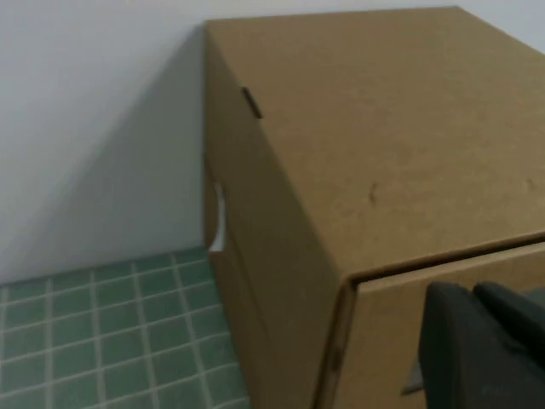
The camera depth at the white wall at (94, 128) is 537 mm.
In the real scene, point (440, 302) and the white wall at (94, 128) are separated by 492 mm, point to point.
The estimated distance from point (78, 331) to point (94, 394) is 85 mm.
The depth of point (94, 394) is 510 mm.
Seen from the camera, point (440, 302) lies at a depth of 106 mm.
Point (336, 342) has a depth from the camera of 277 mm.
The estimated depth of point (226, 226) from the camera is 510 mm.
Relative to point (312, 344), point (78, 331) is further back by 266 mm.
